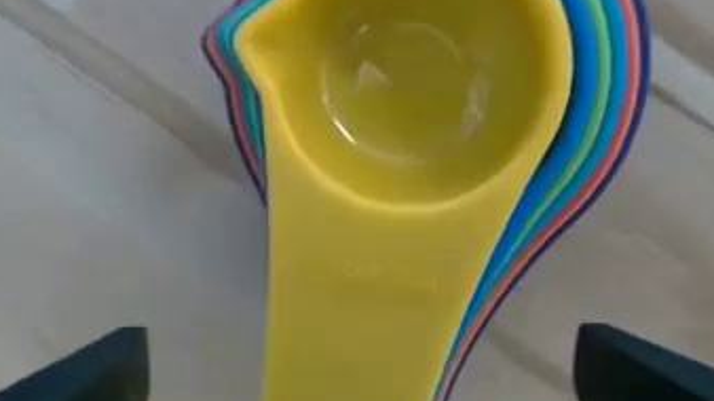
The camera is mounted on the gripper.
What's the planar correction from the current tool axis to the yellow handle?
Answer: The alignment correction needed for the yellow handle in the gripper's own frame is 0.9 cm to the right and 4.3 cm up.
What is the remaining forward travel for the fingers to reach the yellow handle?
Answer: Only counting the approach direction, the yellow handle is forward of the fingertip plane by 4.1 cm.
